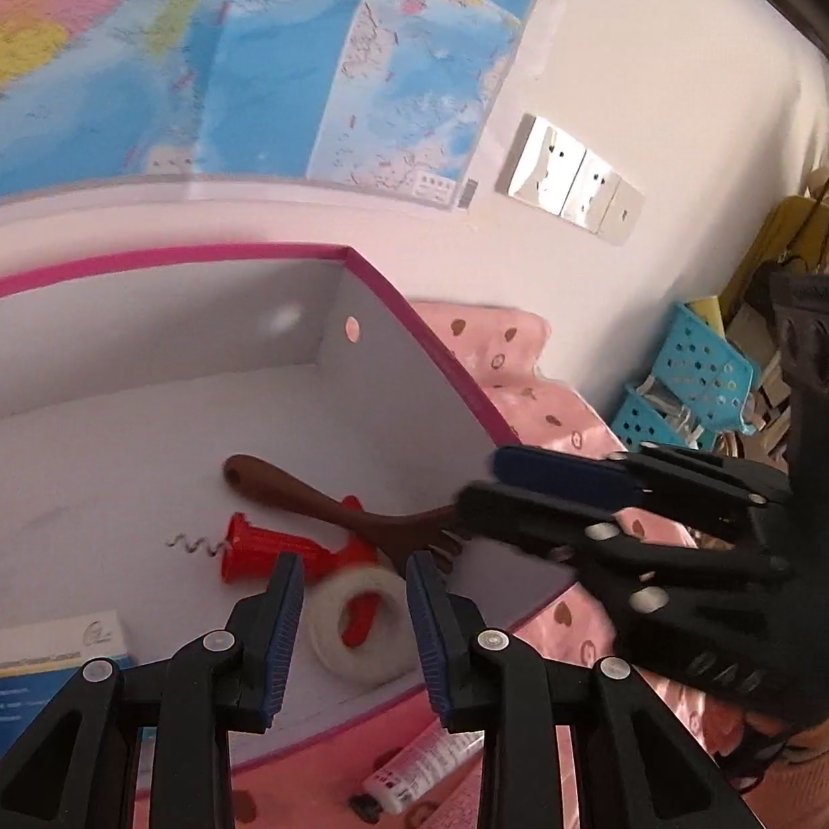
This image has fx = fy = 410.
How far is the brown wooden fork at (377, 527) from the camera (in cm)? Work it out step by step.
True size ~ 13.0 cm
Endpoints: (236, 493), (463, 548)
Apparent size = sqrt((463 - 236)**2 + (548 - 493)**2) = 234 px
Depth = focal length * true size / apparent size = 410 * 13.0 / 234 = 22.8 cm
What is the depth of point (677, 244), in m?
0.441
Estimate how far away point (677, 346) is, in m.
0.603
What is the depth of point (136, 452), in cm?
23.0
